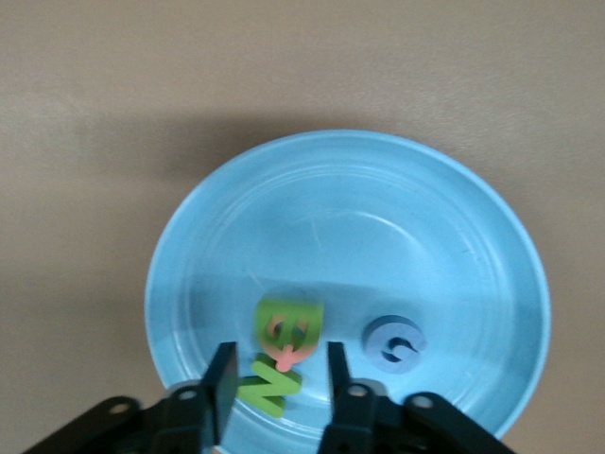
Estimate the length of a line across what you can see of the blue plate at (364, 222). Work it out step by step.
Real size ~ 19.4 cm
Edge pixels: (146, 307), (543, 271)
Apparent size = sqrt((543 - 146)**2 + (307 - 271)**2) = 399 px
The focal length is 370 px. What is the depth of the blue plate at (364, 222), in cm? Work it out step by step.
Depth = focal length * real size / apparent size = 370 * 19.4 / 399 = 18.0 cm
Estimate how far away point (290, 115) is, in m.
0.183
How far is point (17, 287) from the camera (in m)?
0.223
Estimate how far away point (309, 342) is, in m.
0.196
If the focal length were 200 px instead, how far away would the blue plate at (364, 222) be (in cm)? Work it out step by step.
Depth = focal length * real size / apparent size = 200 * 19.4 / 399 = 9.7 cm
